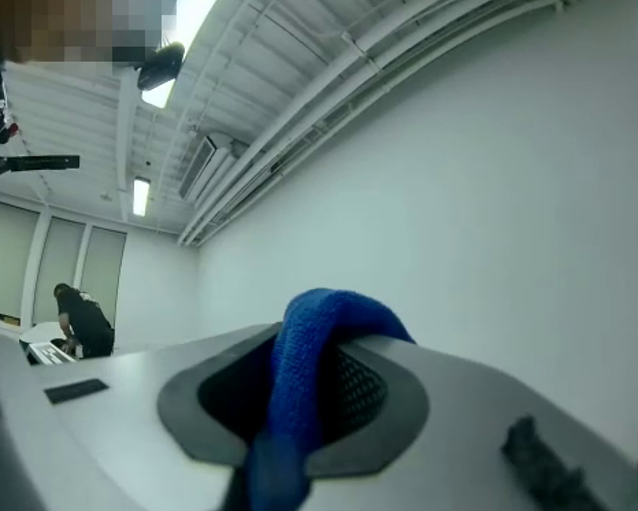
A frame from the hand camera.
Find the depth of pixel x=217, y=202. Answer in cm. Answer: 247.0 cm from the camera.
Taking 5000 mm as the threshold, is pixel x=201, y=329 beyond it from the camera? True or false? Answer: False.
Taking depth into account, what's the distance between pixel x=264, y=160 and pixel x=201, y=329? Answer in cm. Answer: I'd say 321.4 cm.
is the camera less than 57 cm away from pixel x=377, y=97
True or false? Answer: False.
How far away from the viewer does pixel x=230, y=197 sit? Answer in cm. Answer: That's 226.6 cm.
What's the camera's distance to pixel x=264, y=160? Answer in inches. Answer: Somewhere near 67.0 in.
